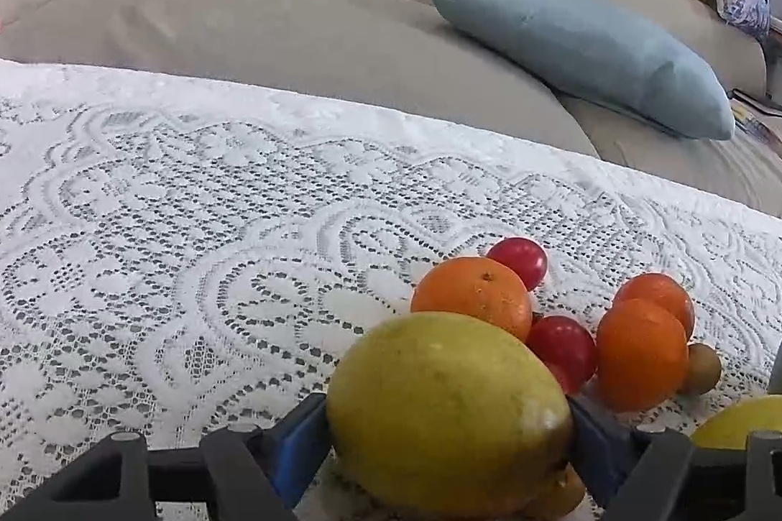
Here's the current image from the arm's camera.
> If we cropped this photo down to only its right half, would the small red fruit at (525, 252) still be in it?
a. no
b. yes
b.
> In a depth map where nearer surfaces are rendered brighter, which of the yellow fruit at (449, 420) or the small red fruit at (525, 252) would appear darker?
a. the small red fruit
b. the yellow fruit
a.
> After spinning the image half a turn, is the small red fruit at (525, 252) on the right-hand side?
a. no
b. yes
a.
> Does the small red fruit at (525, 252) fall short of being as close to the camera as the yellow fruit at (449, 420)?
a. no
b. yes
b.
